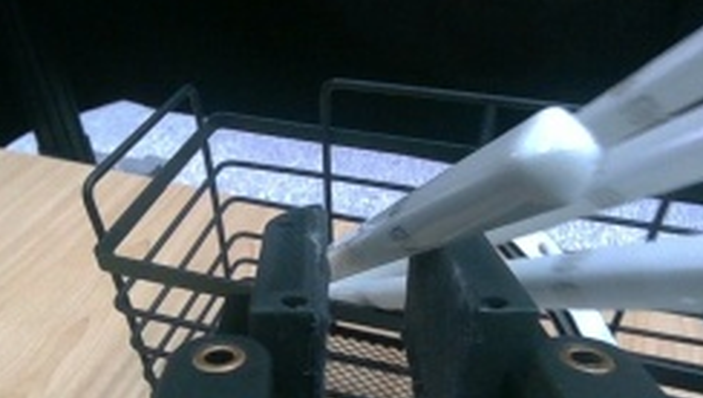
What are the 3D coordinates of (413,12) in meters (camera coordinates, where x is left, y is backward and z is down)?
(-0.107, -1.142, -0.328)

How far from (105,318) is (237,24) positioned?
103.8 cm

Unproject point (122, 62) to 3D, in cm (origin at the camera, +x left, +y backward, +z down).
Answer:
(53.0, -143.1, -31.5)

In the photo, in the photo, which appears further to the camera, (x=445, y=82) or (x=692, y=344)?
(x=445, y=82)

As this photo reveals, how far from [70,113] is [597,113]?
143.2 centimetres

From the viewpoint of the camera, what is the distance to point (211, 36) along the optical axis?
1305 mm

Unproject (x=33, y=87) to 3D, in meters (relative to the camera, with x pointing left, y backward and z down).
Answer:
(0.669, -1.283, -0.233)

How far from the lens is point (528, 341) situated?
2.91 inches

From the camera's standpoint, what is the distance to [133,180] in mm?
431

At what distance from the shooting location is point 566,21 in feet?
3.472

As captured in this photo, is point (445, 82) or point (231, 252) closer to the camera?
point (231, 252)

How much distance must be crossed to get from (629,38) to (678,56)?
1.064m

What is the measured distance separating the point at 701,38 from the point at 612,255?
0.090 feet

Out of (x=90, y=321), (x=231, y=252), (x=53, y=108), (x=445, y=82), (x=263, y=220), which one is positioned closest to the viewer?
(x=90, y=321)

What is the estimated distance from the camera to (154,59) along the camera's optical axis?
4.556 ft

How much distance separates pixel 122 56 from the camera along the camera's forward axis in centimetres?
141.9

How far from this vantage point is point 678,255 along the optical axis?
74 mm

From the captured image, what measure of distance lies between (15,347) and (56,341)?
0.069 feet

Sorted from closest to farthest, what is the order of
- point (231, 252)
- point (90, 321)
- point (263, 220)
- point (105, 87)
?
point (90, 321) < point (231, 252) < point (263, 220) < point (105, 87)

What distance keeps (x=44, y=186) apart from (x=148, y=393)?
0.208m

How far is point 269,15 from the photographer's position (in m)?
1.236

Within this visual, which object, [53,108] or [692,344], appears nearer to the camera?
[692,344]

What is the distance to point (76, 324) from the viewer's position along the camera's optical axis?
321 millimetres
